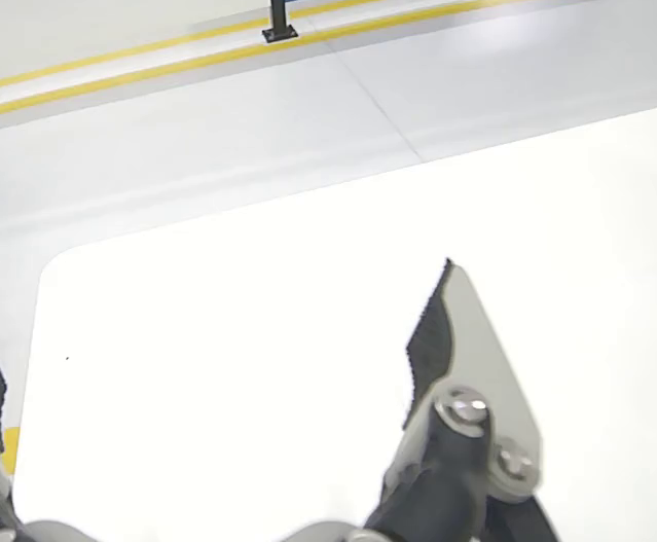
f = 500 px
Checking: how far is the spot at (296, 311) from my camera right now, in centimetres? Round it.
34
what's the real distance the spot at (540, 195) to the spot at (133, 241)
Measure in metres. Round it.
0.33
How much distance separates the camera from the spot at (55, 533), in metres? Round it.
0.06
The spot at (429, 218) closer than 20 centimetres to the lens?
no
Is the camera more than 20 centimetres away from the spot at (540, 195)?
yes
